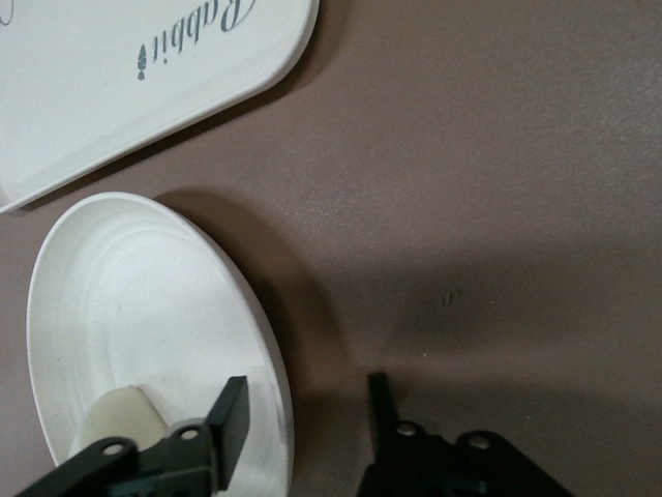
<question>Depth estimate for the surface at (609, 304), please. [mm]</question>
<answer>116mm</answer>
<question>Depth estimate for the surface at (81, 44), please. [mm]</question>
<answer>226mm</answer>
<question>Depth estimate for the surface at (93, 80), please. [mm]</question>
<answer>223mm</answer>
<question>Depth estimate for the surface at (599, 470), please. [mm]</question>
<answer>121mm</answer>
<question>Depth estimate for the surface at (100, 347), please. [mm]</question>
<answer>241mm</answer>
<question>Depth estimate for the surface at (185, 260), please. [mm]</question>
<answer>190mm</answer>
